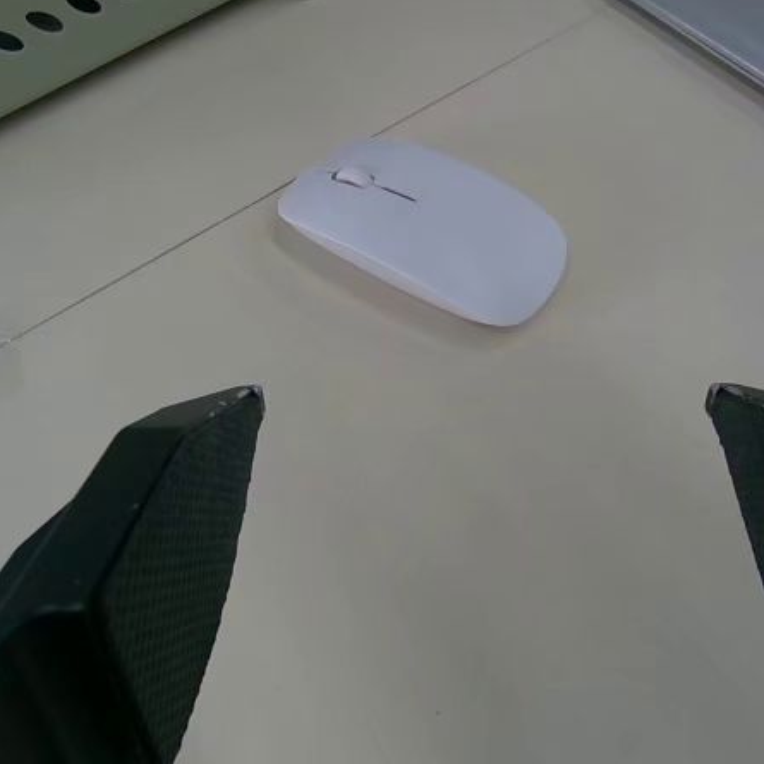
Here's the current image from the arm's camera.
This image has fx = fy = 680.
the mouse long side: 11.3 centimetres
